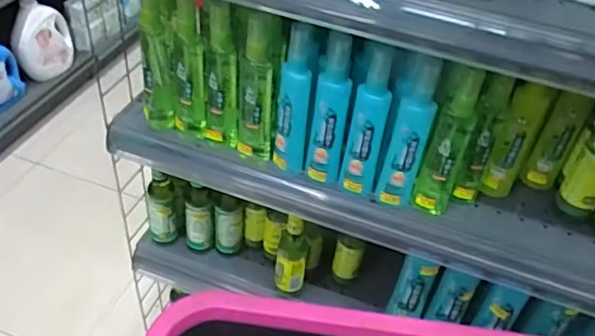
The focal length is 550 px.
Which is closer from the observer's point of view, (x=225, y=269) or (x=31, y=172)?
(x=225, y=269)

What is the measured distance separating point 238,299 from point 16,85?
176.0 cm

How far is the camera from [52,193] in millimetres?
2040

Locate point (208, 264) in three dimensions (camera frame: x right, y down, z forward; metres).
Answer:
(-0.134, 0.146, 0.836)

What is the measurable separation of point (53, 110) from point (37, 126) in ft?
0.288

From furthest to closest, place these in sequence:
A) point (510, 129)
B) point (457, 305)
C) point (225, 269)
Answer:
point (225, 269)
point (457, 305)
point (510, 129)

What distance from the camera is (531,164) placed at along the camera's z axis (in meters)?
0.618

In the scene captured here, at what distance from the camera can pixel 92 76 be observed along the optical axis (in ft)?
7.479

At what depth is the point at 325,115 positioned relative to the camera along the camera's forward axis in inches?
21.57

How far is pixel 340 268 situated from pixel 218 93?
0.318 m

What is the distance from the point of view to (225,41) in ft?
1.814

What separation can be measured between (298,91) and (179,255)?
395 mm

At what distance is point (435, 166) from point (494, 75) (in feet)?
0.339

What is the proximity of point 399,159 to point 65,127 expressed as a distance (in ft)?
6.088

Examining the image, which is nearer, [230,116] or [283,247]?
[230,116]

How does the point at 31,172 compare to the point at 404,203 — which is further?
the point at 31,172

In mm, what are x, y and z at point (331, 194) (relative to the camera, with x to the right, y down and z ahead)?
(37, 29, 614)

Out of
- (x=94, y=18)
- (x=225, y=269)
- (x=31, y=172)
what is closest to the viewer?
(x=225, y=269)

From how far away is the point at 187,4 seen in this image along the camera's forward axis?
1.791 feet

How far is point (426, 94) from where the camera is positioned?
1.644 ft

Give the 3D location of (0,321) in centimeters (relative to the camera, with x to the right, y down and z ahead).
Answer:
(-101.2, 52.1, 188.1)

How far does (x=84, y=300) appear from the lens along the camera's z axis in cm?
206.0

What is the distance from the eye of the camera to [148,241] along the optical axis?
829 millimetres
